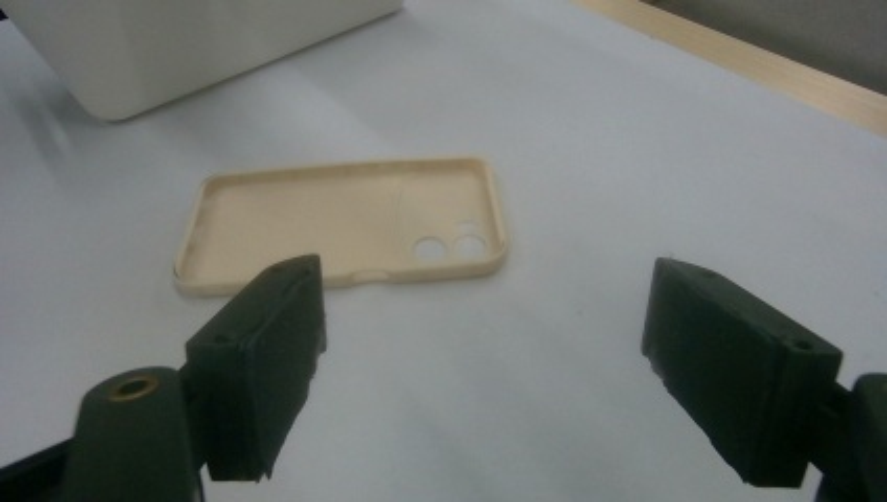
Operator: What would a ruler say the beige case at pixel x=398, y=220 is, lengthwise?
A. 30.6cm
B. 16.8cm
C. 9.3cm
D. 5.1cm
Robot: B
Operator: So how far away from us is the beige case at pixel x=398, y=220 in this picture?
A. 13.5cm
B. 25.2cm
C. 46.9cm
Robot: B
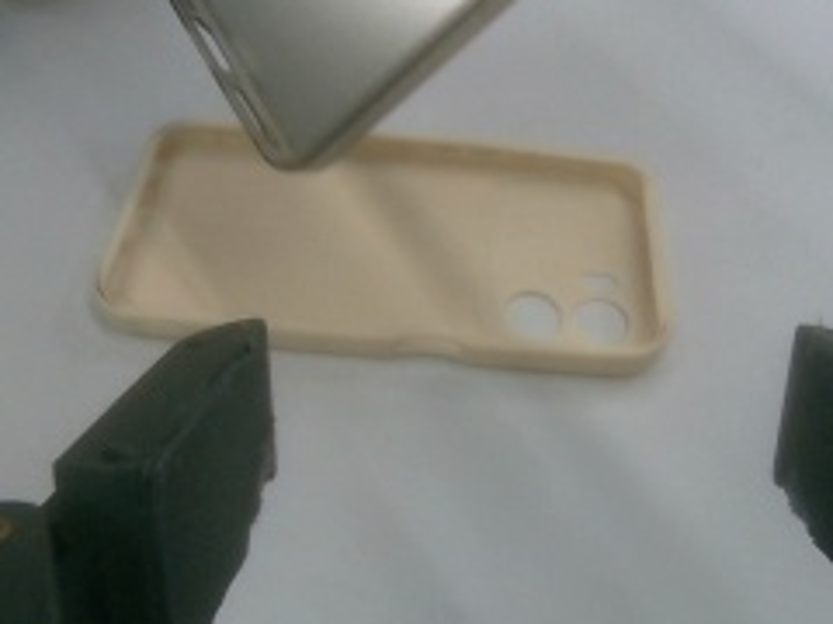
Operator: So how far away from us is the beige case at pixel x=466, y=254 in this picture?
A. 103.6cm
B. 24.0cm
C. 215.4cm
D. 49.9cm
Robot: B
